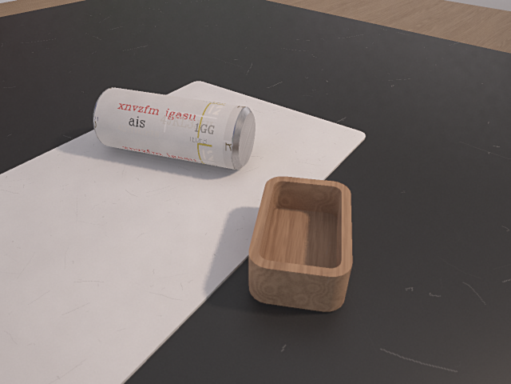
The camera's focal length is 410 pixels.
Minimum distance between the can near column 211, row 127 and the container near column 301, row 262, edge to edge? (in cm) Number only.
5
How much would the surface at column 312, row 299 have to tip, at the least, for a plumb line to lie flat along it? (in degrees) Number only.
0
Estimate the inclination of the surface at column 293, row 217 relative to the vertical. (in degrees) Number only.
90
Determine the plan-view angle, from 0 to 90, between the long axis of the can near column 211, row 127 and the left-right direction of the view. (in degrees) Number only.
17
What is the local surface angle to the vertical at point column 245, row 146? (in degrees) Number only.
0
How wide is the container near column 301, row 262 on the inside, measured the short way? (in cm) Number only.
5
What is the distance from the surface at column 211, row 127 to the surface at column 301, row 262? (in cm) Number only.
13
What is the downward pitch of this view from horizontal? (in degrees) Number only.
38
